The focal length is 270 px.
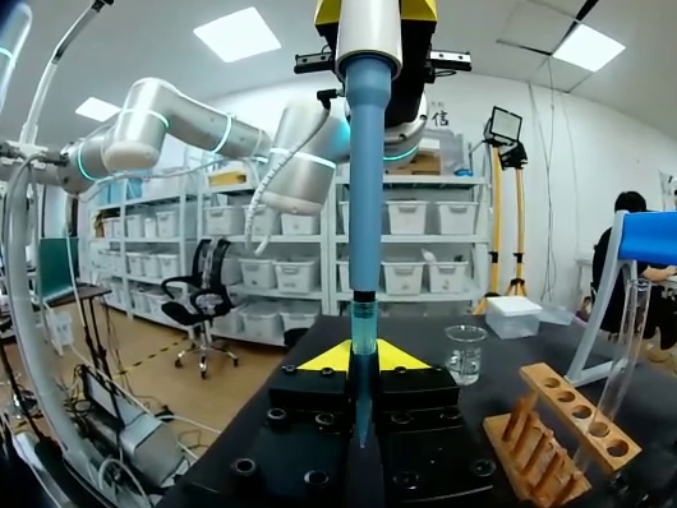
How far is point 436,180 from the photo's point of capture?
1.735 meters

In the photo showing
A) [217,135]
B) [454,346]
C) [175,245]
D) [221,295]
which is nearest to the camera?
[454,346]

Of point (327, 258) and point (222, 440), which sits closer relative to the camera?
point (222, 440)

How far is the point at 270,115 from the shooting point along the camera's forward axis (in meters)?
2.486

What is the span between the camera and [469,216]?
1.702 metres

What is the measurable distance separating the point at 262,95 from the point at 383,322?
2795 mm

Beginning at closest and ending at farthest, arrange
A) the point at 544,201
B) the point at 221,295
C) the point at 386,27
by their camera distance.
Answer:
the point at 386,27 < the point at 221,295 < the point at 544,201

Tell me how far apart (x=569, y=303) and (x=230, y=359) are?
126.72 inches

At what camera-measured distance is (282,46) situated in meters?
1.849

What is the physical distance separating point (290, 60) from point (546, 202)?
2829 millimetres

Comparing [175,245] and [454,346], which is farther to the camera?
[175,245]

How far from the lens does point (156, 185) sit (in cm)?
226.8

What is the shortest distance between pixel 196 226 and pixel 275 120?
1.323m

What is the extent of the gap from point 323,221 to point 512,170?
1.790 meters

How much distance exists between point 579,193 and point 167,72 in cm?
448.7

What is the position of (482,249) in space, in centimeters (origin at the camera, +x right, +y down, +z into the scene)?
(119.1, -3.1, 202.0)

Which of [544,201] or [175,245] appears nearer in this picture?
[544,201]

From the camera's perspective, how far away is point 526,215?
2035 mm

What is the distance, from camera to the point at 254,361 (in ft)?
6.293

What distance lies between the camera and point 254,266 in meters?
2.016

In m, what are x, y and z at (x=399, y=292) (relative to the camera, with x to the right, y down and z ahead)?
(0.419, 0.273, 1.833)

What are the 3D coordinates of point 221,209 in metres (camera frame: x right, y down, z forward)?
(-0.958, -0.348, 2.035)

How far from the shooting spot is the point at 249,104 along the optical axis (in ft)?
8.295
